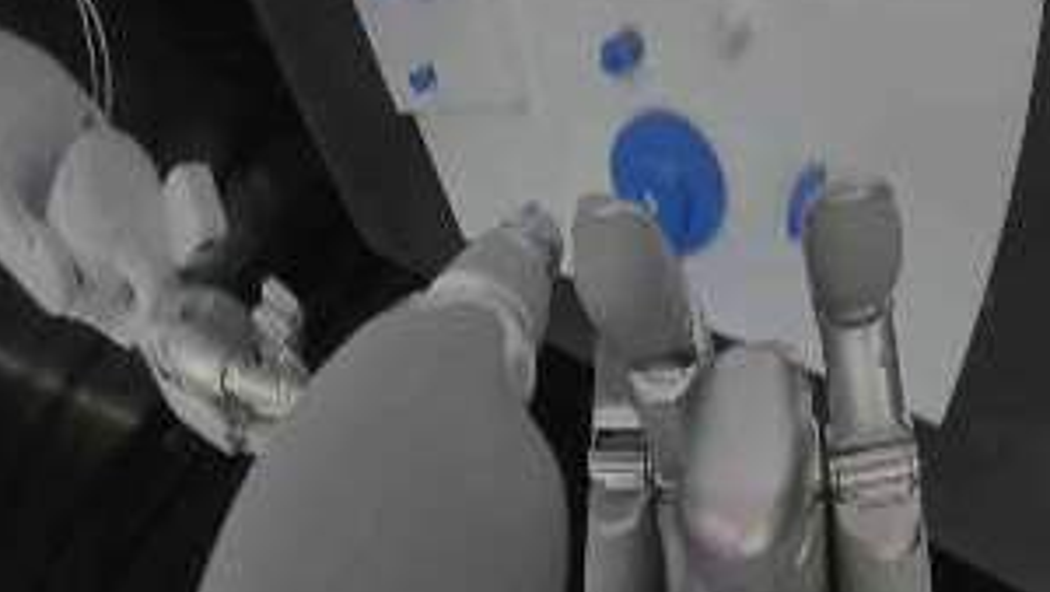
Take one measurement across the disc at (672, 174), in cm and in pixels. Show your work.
Real size: about 5.9 cm
Edges: (622, 126), (723, 223)
Size in pixels = sqrt((723 - 622)^2 + (223 - 126)^2) = 140 px
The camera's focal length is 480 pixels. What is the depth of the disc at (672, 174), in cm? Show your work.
Depth = focal length * real size / size in pixels = 480 * 5.9 / 140 = 20.2 cm
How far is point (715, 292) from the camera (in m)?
0.247
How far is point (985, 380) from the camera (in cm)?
17.2
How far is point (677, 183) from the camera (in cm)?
20.4
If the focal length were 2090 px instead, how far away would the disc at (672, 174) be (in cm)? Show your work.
Depth = focal length * real size / size in pixels = 2090 * 5.9 / 140 = 88.1 cm
